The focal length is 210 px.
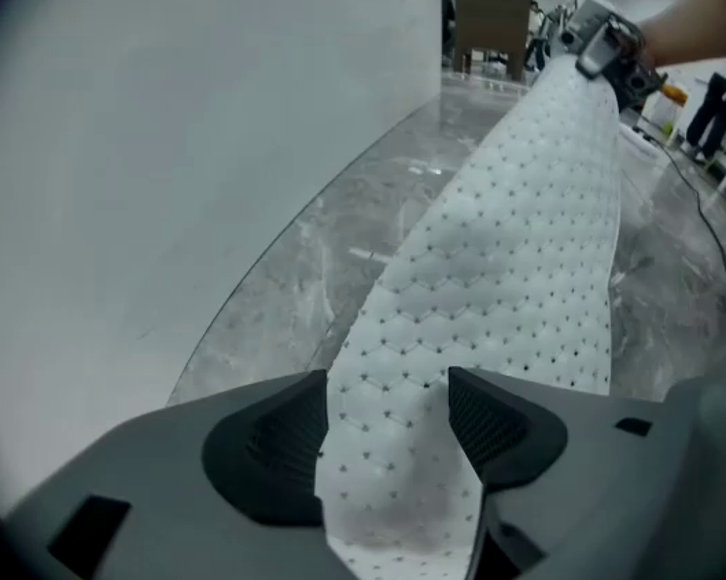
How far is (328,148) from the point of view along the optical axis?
0.803 feet

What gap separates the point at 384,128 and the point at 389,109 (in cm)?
4.2

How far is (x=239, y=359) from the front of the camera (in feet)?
0.544

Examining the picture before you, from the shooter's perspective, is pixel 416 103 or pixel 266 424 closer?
pixel 266 424

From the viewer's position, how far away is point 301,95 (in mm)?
170

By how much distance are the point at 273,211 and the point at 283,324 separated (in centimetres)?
12.6

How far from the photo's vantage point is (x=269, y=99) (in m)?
0.146

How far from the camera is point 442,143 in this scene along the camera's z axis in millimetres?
295

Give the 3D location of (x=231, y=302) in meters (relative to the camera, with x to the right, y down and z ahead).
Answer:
(-0.135, 0.014, 0.198)

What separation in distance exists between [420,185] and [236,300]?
250 mm

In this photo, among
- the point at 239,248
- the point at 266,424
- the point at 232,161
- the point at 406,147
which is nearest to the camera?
the point at 266,424

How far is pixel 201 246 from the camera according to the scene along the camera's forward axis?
158 millimetres

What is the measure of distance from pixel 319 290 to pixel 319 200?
5.40 inches

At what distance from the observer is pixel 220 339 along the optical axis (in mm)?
179

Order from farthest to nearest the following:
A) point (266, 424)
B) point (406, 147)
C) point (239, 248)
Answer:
point (406, 147), point (239, 248), point (266, 424)

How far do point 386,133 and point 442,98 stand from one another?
0.385 m

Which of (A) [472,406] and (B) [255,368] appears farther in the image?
(B) [255,368]

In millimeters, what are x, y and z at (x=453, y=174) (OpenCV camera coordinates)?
(122, -157, 240)

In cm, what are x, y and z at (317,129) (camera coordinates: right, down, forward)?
(-6.1, -19.7, 21.4)

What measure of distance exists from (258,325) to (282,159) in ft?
0.564

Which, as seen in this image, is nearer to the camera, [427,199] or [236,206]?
[236,206]

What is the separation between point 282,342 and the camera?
0.167 m

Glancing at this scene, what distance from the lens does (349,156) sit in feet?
0.943
